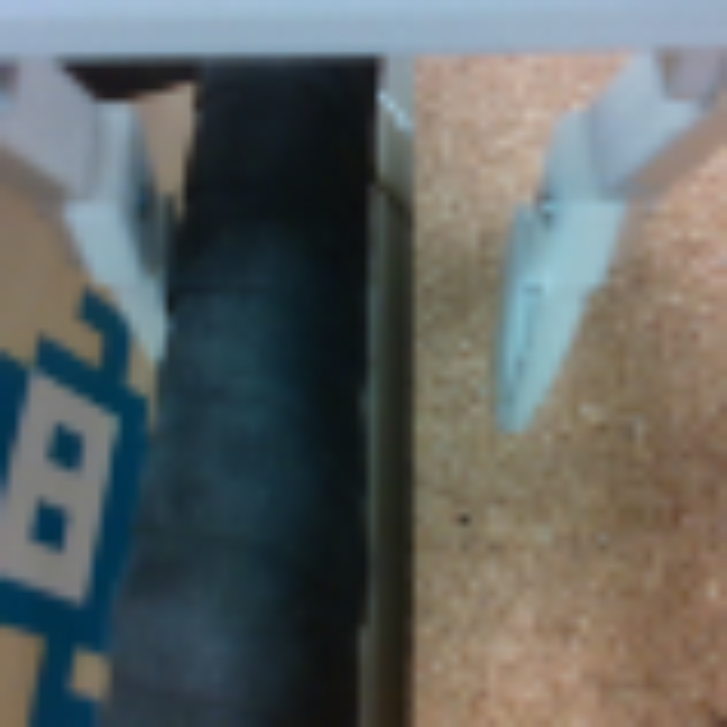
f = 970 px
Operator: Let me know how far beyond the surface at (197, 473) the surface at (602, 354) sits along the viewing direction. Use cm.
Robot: 15.5 centimeters.
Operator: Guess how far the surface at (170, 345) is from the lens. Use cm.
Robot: 14.1 centimeters.
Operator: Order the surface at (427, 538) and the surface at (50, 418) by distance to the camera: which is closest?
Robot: The surface at (50, 418).
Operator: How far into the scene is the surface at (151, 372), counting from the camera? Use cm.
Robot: 22.7 centimeters.
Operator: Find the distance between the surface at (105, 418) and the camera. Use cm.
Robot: 21.2 centimeters.
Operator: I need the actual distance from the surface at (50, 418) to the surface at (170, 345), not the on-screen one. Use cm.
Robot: 7.0 centimeters.
